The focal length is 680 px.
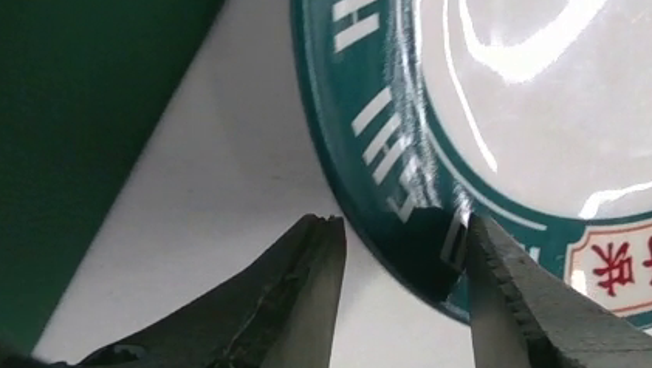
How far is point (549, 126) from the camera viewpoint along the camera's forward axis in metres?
0.159

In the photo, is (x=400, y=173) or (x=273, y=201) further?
(x=273, y=201)

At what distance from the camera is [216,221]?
15.7 cm

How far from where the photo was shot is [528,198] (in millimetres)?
167

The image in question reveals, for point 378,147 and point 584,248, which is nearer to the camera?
point 378,147

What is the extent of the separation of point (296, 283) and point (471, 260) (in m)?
0.050

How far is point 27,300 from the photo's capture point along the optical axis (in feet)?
0.505

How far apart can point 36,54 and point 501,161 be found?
0.101m

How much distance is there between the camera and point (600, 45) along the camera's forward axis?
153 mm

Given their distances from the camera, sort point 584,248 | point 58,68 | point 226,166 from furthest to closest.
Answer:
point 584,248 → point 226,166 → point 58,68

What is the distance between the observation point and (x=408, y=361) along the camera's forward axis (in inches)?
8.10

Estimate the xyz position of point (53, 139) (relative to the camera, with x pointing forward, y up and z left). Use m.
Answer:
(0.136, 0.009, 0.052)

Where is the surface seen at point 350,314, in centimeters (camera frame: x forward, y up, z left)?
(18.7, -3.6, -0.7)

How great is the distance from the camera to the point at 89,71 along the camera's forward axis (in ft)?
0.428

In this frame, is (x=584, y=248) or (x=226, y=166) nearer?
(x=226, y=166)

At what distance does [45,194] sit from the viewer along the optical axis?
0.465 feet

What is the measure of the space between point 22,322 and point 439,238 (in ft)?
0.304

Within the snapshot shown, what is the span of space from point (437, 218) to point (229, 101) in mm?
51

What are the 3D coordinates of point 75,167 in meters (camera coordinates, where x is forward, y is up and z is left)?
(0.140, 0.003, 0.049)

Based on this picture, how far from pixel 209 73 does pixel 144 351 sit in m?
0.074

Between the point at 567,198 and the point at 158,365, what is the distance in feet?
0.428

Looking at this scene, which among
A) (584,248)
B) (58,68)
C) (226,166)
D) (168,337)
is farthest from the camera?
(584,248)

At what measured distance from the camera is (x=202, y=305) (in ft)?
0.313
